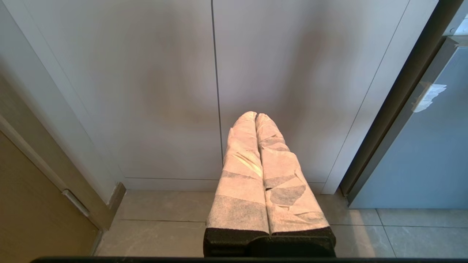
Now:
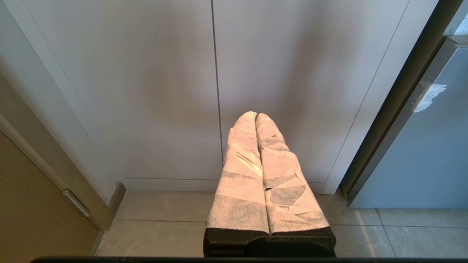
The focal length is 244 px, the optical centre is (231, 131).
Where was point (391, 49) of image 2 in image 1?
[391, 49]
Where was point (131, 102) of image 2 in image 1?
[131, 102]
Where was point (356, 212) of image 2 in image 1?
[356, 212]
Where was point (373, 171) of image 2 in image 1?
[373, 171]
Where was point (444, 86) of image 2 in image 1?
[444, 86]
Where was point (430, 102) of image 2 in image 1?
[430, 102]
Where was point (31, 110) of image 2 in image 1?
[31, 111]
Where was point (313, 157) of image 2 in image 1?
[313, 158]
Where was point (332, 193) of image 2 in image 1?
[332, 193]
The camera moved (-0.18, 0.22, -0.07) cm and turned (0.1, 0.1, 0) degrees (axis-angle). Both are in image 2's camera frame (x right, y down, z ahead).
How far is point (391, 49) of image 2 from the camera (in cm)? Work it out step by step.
Same point in image 1: (391, 49)
Lens distortion: small
Without the rotation = (391, 49) rotated by (-0.1, -0.1, 0) degrees = (390, 50)
Disparity in x = 390 − 391 = -1 px, too small to triangulate
Estimated depth ≈ 64.4 cm
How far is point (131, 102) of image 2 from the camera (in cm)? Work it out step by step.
Same point in image 1: (131, 102)
Lens distortion: small
Without the rotation = (131, 102) rotated by (-0.1, -0.1, 0) degrees = (131, 102)
Disparity in x = 131 − 131 = 0 px, too small to triangulate
Estimated depth ≈ 78.4 cm
